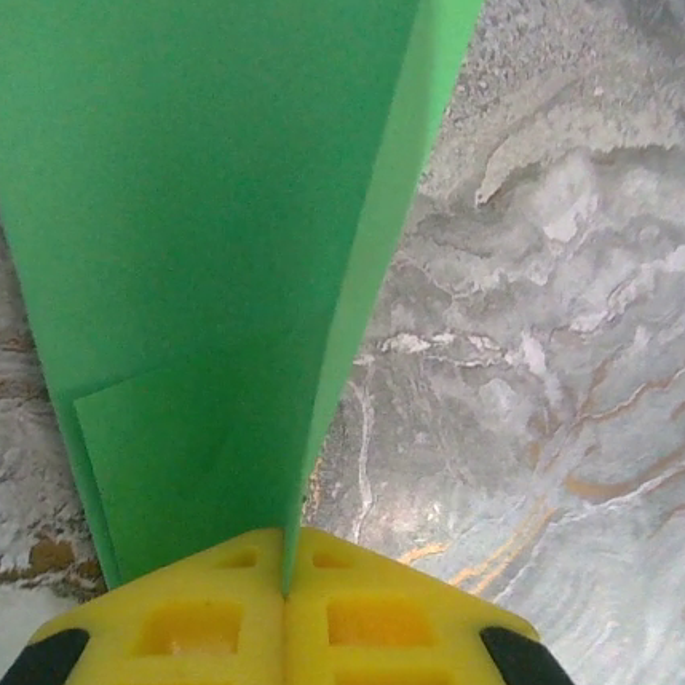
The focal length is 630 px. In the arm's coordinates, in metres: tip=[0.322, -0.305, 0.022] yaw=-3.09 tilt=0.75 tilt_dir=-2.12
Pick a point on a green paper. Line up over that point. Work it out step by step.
Green paper: pixel (205, 170)
Going straight down, the gripper lands at: (266, 560)
Error right in the picture ≈ -0.013 m
Error up in the picture ≈ 0.060 m
Picture right, in the arm's axes = (cos(yaw), sin(yaw)) = (cos(-3.09), sin(-3.09)) = (-0.999, -0.052)
Picture up, in the arm's axes = (-sin(yaw), cos(yaw)) = (0.052, -0.999)
Move = error right × picture right + error up × picture up = -0.013 × (-0.999, -0.052) + 0.060 × (0.052, -0.999) = (0.016, -0.059) m
Target = tip + move = (0.322, -0.305) + (0.016, -0.059) = (0.338, -0.364) m
Length of the move = √(0.016² + (-0.059)²) = 0.061 m
Lined up already (within 0.02 m)? 0.061 ≥ 0.02, so no
